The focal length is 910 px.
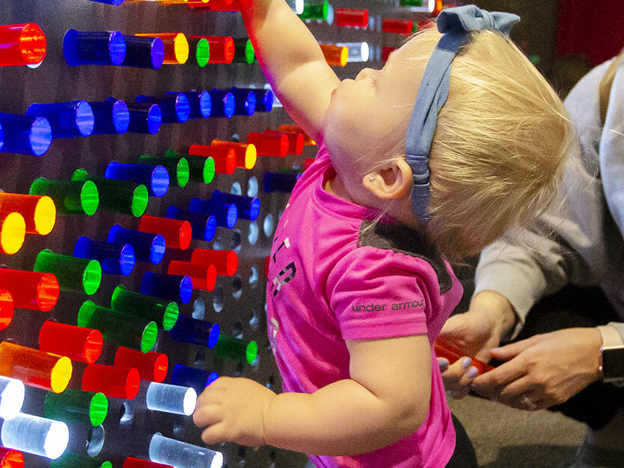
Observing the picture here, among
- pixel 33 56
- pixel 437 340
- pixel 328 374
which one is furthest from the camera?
pixel 437 340

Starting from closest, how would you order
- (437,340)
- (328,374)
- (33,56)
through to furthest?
(33,56)
(328,374)
(437,340)

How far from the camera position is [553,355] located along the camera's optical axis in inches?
41.1

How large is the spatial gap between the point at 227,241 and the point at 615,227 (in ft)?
1.92

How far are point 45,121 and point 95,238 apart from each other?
0.54 ft

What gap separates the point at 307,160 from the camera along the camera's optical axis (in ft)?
4.70

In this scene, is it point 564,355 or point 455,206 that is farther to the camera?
point 564,355

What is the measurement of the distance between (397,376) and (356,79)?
242mm

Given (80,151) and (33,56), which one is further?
(80,151)

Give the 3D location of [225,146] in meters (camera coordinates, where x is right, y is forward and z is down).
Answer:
(-0.10, 1.03, -0.10)

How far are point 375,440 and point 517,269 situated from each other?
0.64 m

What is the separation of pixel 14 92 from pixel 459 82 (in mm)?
337

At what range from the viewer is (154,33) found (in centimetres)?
91

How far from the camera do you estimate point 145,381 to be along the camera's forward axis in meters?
0.89

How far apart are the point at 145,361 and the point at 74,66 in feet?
0.91

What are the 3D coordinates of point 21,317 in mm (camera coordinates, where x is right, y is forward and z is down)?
(-233, 715, 67)

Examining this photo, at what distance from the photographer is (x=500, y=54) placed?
2.37ft

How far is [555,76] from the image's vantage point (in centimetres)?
407

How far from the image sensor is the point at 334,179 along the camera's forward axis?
79 cm

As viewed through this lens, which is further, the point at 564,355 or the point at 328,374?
the point at 564,355

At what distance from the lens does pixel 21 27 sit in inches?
25.5

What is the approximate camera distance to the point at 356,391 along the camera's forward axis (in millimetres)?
681

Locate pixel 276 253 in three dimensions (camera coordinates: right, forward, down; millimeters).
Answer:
(-34, 828, 19)
